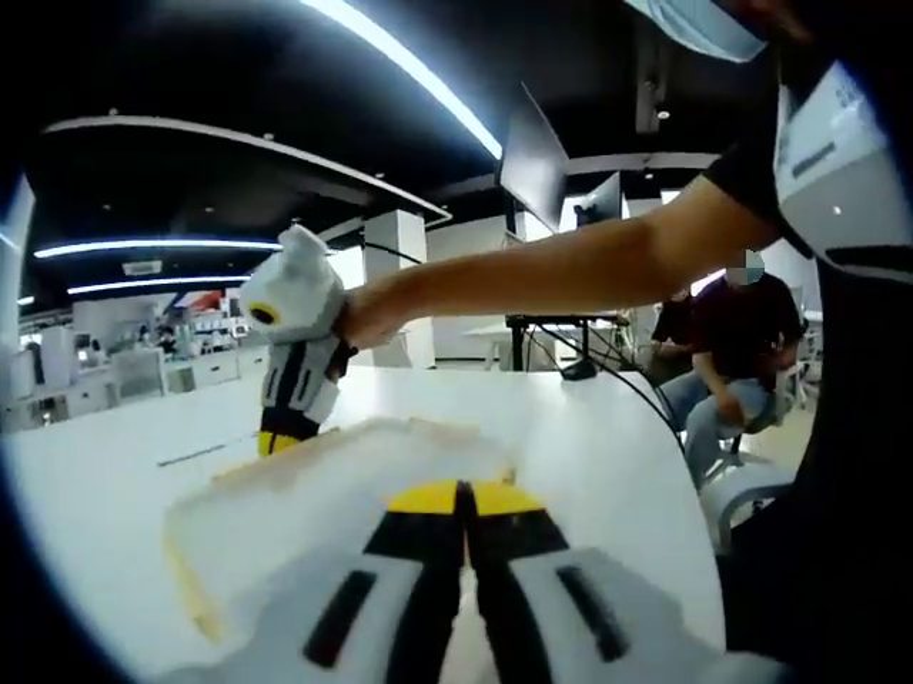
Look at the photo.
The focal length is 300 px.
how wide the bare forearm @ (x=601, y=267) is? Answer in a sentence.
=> The real-world width of the bare forearm @ (x=601, y=267) is close to 6.3 cm.
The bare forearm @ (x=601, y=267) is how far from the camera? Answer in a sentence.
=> The depth of the bare forearm @ (x=601, y=267) is 22.8 cm.
